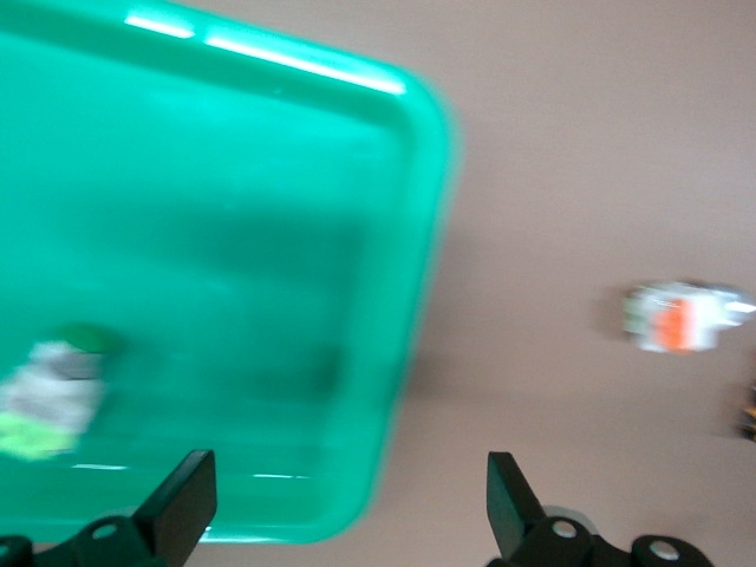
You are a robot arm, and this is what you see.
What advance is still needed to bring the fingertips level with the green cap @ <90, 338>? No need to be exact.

8 centimetres

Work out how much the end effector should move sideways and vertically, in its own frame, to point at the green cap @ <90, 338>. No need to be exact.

left by 14 centimetres / up by 3 centimetres

